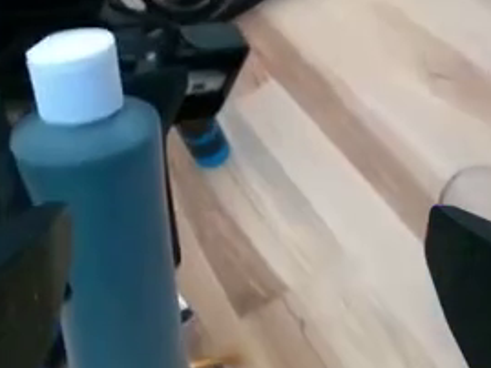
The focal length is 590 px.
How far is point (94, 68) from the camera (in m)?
0.174
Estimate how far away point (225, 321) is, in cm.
41.1
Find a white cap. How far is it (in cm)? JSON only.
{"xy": [72, 71], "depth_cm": 17.1}
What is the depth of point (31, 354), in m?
0.088
